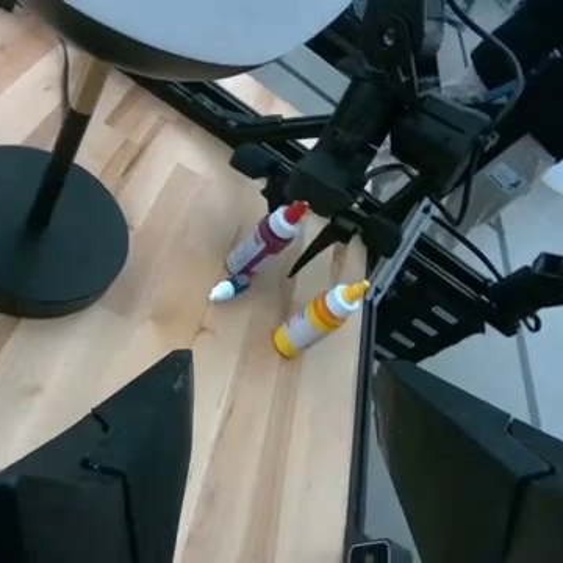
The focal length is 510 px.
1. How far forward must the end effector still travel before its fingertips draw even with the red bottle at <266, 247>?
Approx. 37 centimetres
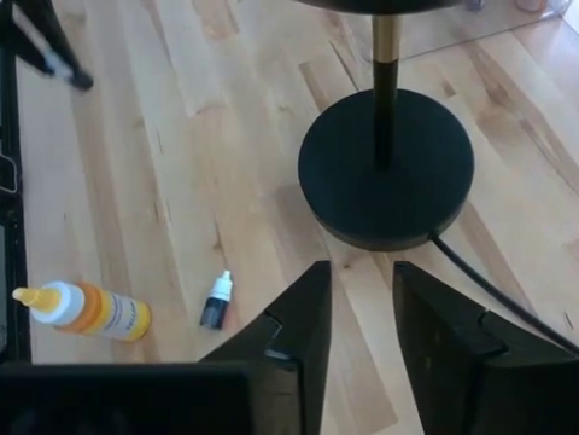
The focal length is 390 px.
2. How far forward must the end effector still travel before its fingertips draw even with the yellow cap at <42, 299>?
Approx. 11 centimetres
